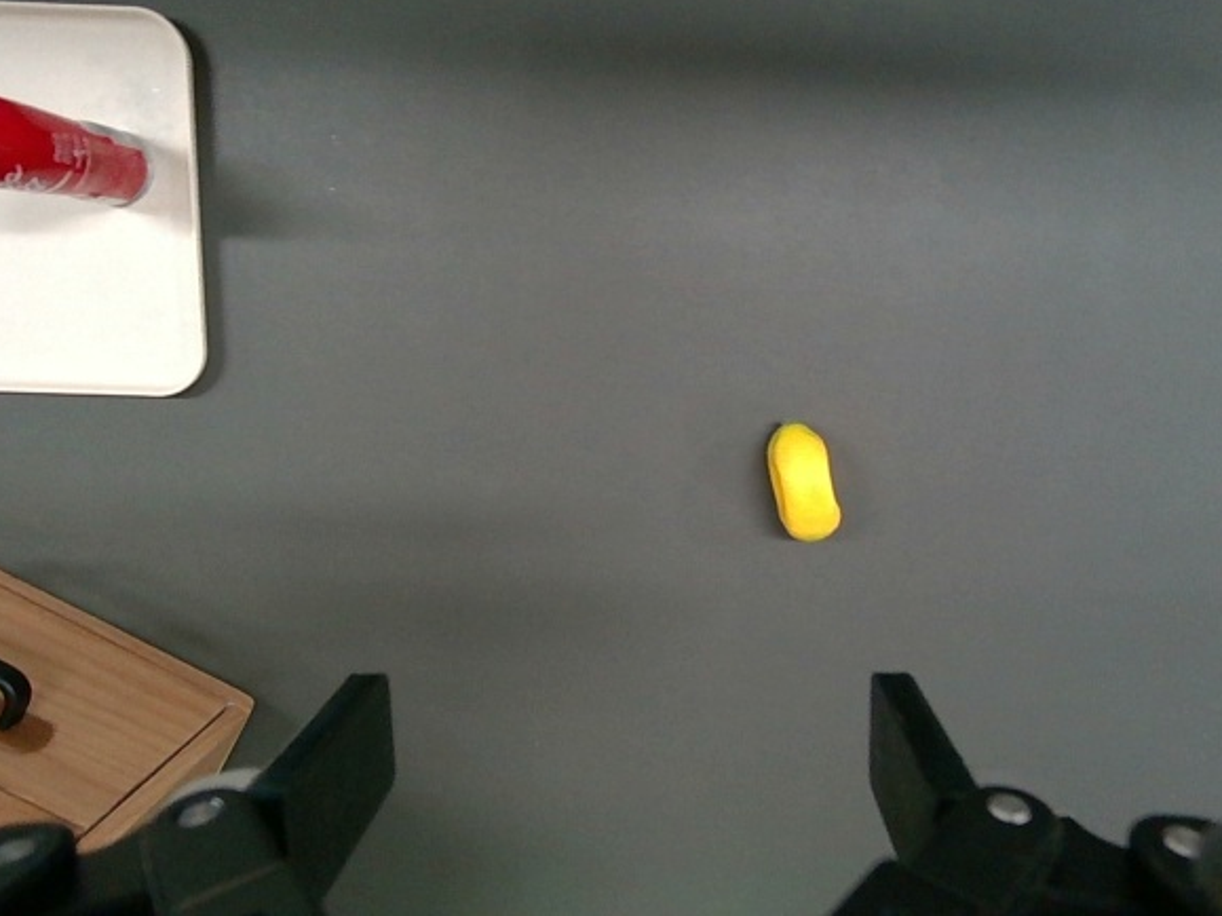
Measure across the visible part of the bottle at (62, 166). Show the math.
Actual span ≈ 4.5 cm
Opposite edges: (57, 192), (71, 122)
Span in pixels = √((71 - 57)² + (192 - 122)²) = 71 px
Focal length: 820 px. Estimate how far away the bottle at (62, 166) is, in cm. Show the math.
Depth = focal length × actual span / span in pixels = 820 × 4.5 / 71 = 52.0 cm
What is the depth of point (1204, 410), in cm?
61.7
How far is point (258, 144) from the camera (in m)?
0.572
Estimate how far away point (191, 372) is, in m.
0.592
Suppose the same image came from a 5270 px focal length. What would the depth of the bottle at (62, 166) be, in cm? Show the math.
Depth = focal length × actual span / span in pixels = 5270 × 4.5 / 71 = 334.0 cm
